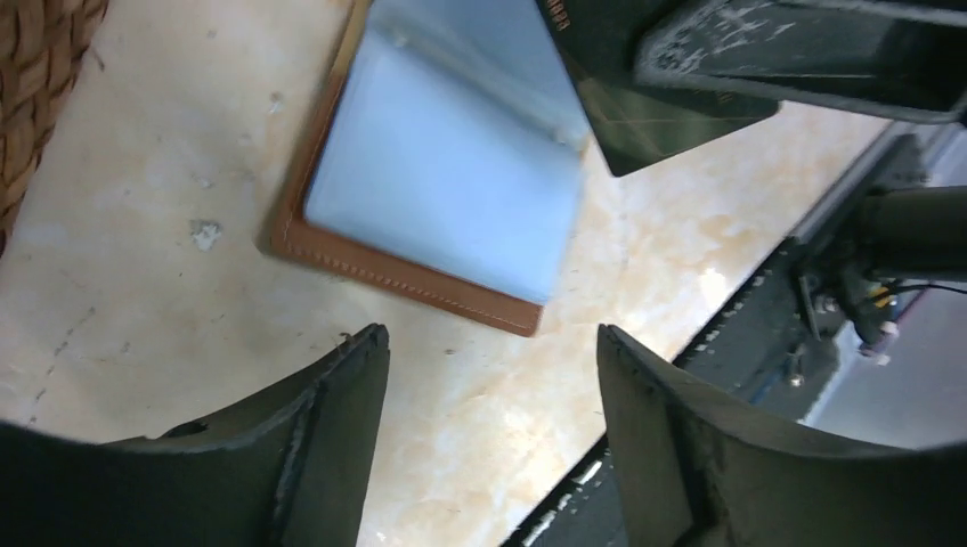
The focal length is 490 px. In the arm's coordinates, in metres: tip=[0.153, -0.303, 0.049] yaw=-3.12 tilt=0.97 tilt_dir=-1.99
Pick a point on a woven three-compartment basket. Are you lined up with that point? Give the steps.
Woven three-compartment basket: pixel (48, 27)
Spot straight below the gripper: (439, 324)
Gap right in the picture ≈ -0.100 m
Gap up in the picture ≈ 0.066 m
Picture right, in the arm's axes = (cos(yaw), sin(yaw)) = (cos(-3.12), sin(-3.12)) = (-1.000, -0.022)
Picture up, in the arm's axes = (-sin(yaw), cos(yaw)) = (0.022, -1.000)
Move = gap right × picture right + gap up × picture up = -0.100 × (-1.000, -0.022) + 0.066 × (0.022, -1.000) = (0.101, -0.064) m
New position = tip + move = (0.153, -0.303) + (0.101, -0.064) = (0.254, -0.367) m
Distance to move = √(0.101² + (-0.064)²) = 0.120 m
Lined up (within 0.02 m)? 0.120 ≥ 0.02, so no
